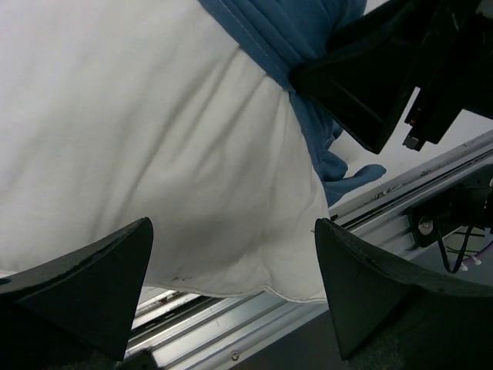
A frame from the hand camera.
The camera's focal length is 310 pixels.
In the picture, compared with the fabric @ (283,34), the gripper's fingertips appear lower.
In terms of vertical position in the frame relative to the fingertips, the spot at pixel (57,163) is further up.
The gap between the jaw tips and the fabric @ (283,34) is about 12.2 cm.
